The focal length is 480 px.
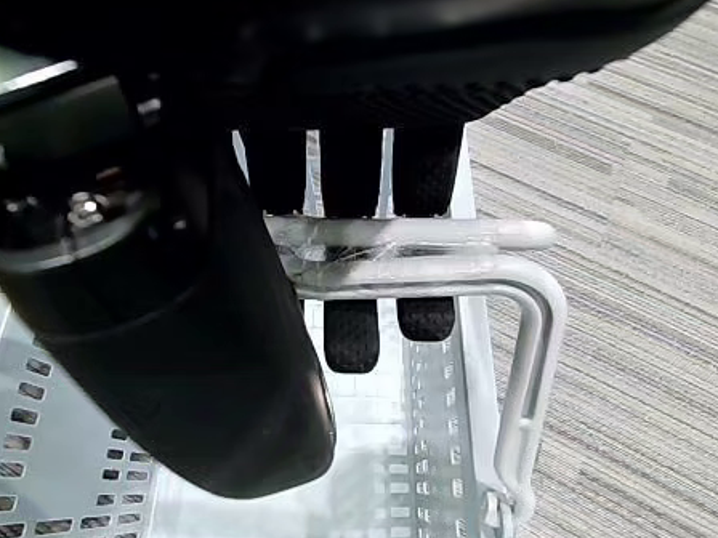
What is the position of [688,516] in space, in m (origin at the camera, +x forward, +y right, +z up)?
(0.605, 0.386, -0.293)

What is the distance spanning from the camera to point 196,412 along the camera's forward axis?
0.230 feet

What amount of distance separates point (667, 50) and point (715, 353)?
2.571 feet

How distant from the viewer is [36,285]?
51 mm

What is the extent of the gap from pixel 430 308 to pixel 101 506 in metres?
0.304

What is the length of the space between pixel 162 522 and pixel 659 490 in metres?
0.580

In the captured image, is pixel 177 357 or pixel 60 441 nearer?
pixel 177 357

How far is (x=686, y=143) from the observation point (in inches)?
39.54

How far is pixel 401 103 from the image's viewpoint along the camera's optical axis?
0.068m

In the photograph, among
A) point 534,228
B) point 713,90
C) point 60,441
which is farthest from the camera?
point 713,90

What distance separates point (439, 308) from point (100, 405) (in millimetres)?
81

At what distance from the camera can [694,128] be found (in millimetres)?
1033

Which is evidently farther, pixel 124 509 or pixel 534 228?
pixel 124 509

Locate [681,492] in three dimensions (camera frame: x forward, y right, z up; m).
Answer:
(0.620, 0.387, -0.271)

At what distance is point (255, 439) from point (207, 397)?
15 mm

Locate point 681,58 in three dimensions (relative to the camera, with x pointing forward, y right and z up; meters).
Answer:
(1.170, 0.720, 0.473)

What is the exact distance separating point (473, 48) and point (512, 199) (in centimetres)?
84.8

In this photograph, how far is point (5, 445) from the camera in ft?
0.761

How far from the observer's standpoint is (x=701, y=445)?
658mm

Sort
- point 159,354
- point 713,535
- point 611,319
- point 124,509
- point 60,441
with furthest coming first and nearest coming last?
point 611,319 → point 713,535 → point 124,509 → point 60,441 → point 159,354

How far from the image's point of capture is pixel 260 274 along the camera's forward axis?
67mm

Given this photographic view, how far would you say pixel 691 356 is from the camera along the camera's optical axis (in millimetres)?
737

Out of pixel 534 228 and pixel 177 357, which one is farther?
pixel 534 228
